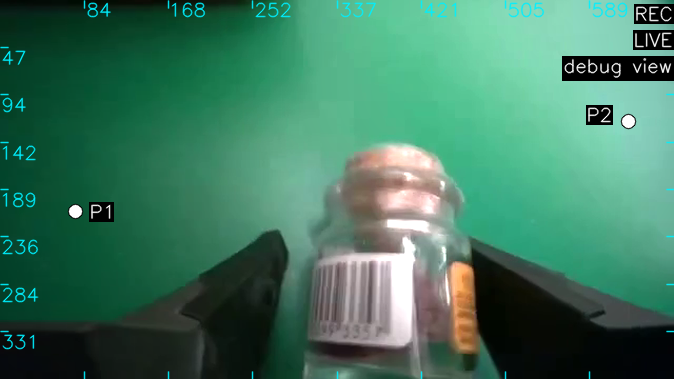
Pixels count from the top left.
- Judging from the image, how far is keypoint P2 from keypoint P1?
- 23 centimeters
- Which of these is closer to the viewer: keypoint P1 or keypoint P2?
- Keypoint P1
